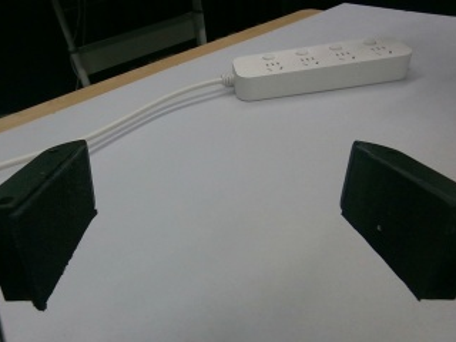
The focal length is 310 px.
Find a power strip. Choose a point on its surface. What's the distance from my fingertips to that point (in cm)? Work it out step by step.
Where the fingertips would meet: at (224, 188), depth ≈ 11.2 cm
Power strip: at (322, 67), depth ≈ 34.9 cm
Ahead = object depth − fingertip depth = 34.9 − 11.2 = 23.7 cm
Right of the fingertips ≈ 13.4 cm
Down from the fingertips ≈ -12.4 cm
Distance = √(ahead² + right² + down²) = √(23.7² + 13.4² + (-12.4)²) = 29.9 cm
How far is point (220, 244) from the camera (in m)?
0.218
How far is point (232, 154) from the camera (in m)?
0.297
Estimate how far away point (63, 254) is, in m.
0.082
